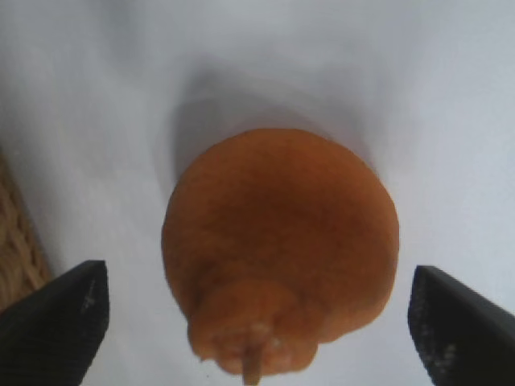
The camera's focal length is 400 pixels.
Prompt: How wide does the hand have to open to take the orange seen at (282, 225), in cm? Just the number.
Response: 8.1

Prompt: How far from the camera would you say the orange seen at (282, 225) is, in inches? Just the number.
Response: 4.8

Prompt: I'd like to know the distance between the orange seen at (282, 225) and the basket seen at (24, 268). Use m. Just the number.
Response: 0.126

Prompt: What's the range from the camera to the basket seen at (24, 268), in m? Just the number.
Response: 0.177

